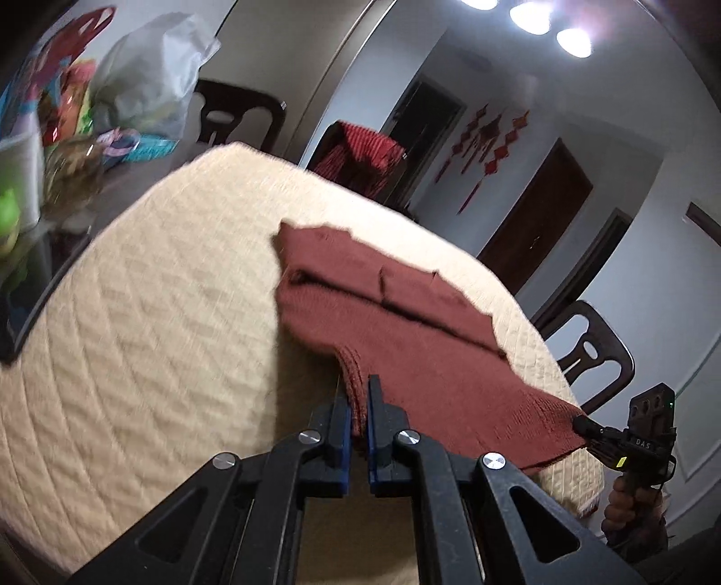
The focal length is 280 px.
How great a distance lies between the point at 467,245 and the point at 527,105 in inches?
71.37

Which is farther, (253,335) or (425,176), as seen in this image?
(425,176)

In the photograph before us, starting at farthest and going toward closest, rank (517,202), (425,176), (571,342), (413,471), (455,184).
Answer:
(425,176) > (455,184) > (517,202) > (571,342) > (413,471)

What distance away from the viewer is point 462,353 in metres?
0.312

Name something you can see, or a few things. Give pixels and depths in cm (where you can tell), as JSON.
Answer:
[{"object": "small rust-brown knitted garment", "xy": [406, 324], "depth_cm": 30.1}, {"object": "cream quilted table cover", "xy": [149, 315], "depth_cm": 17.5}, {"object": "red cloth", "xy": [361, 153], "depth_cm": 101.5}, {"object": "white plastic bag", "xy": [153, 77]}]

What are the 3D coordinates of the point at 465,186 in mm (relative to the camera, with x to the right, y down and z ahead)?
(1232, -1392, 2743)

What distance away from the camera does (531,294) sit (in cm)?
284.1

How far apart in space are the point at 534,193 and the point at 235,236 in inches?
112.88

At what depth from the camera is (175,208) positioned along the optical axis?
29.0 cm

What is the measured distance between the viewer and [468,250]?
8.640ft

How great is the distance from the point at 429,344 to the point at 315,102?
1.108 metres

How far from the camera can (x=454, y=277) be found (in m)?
0.600

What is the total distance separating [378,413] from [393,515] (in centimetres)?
12.7

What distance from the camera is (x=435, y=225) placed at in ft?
10.193

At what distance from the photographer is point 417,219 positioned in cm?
346.4

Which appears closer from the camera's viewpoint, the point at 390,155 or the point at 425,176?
the point at 390,155

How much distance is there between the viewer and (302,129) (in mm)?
975

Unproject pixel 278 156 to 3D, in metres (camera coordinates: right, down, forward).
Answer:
(-0.334, -0.662, 1.033)
